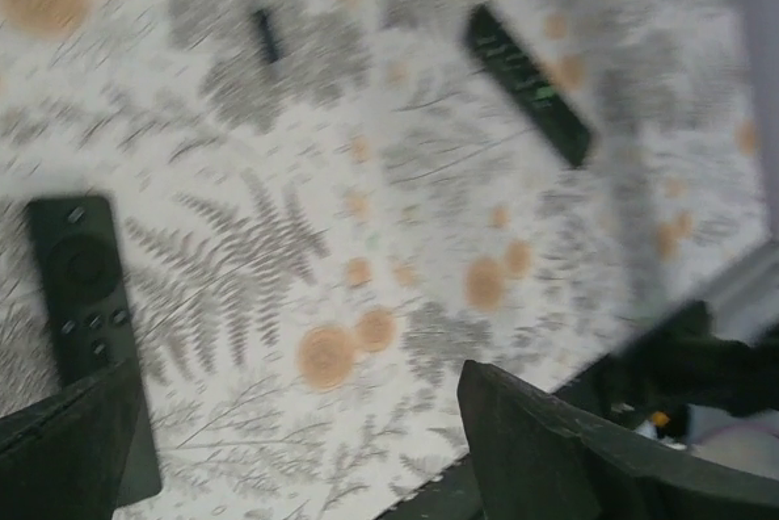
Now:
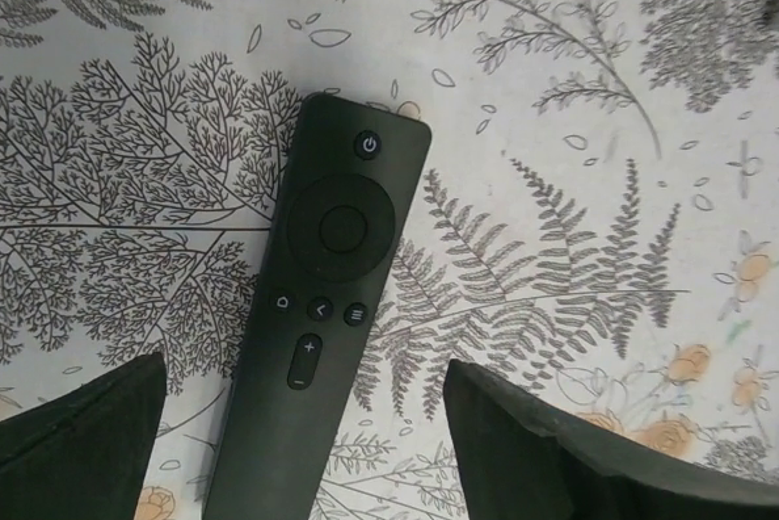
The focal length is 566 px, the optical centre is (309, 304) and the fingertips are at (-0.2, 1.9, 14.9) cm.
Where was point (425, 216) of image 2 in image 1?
[137, 247]
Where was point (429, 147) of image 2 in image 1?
[115, 205]
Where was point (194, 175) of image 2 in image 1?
out of view
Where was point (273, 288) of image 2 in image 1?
[58, 321]
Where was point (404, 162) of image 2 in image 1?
[101, 217]
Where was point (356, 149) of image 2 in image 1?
[69, 220]
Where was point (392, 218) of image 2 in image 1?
[111, 250]
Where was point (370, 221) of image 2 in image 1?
[99, 256]
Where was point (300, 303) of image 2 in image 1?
[80, 323]
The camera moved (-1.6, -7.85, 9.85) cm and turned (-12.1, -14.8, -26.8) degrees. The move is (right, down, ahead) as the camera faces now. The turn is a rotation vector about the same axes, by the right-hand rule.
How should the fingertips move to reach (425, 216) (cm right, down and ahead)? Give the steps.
In image 1: (137, 247)
Lens distortion: small
With the camera's turn undone = (137, 247) rotated by (12.1, 14.8, 26.8) degrees = (351, 89)
Disparity in y = 89 − 216 = -127 px
Pixels from centre = 89 − 304 = -215 px
Depth = (focal length × move down − pixels from centre × move ahead) / disparity = (566 × (-7.85) − (-215) × 9.85) / (-127) = (-4443.1 − (-2117.75)) / (-127) = -2325.35 / (-127) = 18.3 cm
Right of the camera = (x − centre x) × depth / focal length = (425 − 309) × 18.3 / 566 = 3.8 cm
Down from the camera = (y − centre y) × depth / focal length = (216 − 304) × 18.3 / 566 = -2.8 cm
From the fingertips = (right, down, depth) − fingertips = (3.8, -2.8, 18.3) − (-0.2, 1.9, 14.9) = (4.0, -4.7, 3.4) cm
Between the fingers? no
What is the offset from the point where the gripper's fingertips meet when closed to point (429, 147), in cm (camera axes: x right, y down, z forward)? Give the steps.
In image 1: (115, 205)
Lens distortion: small
With the camera's turn undone = (115, 205) rotated by (12.1, 14.8, 26.8) degrees = (350, 38)
Disparity in y = 38 − 147 = -109 px
Pixels from centre = 38 − 304 = -266 px
Depth = (focal length × move down − pixels from centre × move ahead) / disparity = (566 × (-7.85) − (-266) × 9.85) / (-109) = (-4443.1 − (-2620.1)) / (-109) = -1823 / (-109) = 16.7 cm
Right of the camera = (x − centre x) × depth / focal length = (429 − 309) × 16.7 / 566 = 3.5 cm
Down from the camera = (y − centre y) × depth / focal length = (147 − 304) × 16.7 / 566 = -4.6 cm
From the fingertips = (right, down, depth) − fingertips = (3.5, -4.6, 16.7) − (-0.2, 1.9, 14.9) = (3.7, -6.5, 1.8) cm
Between the fingers? no
